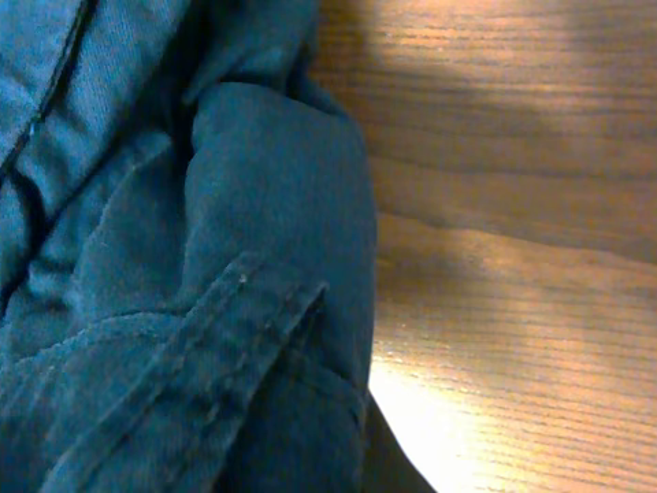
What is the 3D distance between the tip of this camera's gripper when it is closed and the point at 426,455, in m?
0.12

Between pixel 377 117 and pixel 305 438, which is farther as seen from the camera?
pixel 377 117

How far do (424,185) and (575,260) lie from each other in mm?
71

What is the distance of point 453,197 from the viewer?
199 millimetres

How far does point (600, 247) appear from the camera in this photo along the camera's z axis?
0.19 metres

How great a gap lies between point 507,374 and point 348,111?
0.14 m

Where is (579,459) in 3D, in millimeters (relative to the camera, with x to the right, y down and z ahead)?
(102, 87, 180)

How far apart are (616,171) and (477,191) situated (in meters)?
0.06

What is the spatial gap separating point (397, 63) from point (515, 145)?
67 mm

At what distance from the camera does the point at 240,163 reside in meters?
0.14

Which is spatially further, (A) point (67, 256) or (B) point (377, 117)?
(B) point (377, 117)

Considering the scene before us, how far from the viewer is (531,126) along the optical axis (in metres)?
0.20

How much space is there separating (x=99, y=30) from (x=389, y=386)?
7.50 inches

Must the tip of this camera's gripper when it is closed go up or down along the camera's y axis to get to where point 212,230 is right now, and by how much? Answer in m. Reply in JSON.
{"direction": "up", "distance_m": 0.039}

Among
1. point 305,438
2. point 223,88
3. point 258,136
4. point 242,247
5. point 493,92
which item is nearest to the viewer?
point 305,438

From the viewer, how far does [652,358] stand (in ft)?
0.59

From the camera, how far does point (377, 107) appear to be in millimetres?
209

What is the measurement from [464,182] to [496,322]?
63 millimetres

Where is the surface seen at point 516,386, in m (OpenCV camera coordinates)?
(0.079, 0.059, 0.187)

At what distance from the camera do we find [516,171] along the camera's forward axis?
0.20 m

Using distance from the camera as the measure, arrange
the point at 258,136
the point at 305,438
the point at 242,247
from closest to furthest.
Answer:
the point at 305,438, the point at 242,247, the point at 258,136

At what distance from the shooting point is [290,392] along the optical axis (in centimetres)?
8.5

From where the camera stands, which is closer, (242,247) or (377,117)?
(242,247)

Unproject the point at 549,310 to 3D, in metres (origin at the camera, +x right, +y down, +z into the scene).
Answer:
(0.093, 0.027, 0.187)

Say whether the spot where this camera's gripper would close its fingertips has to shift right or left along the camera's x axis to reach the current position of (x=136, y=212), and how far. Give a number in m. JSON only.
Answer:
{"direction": "left", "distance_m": 0.066}

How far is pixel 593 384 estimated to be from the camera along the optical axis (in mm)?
182

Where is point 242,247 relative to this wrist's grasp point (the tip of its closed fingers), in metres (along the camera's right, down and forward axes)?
(-0.022, -0.034, 0.023)
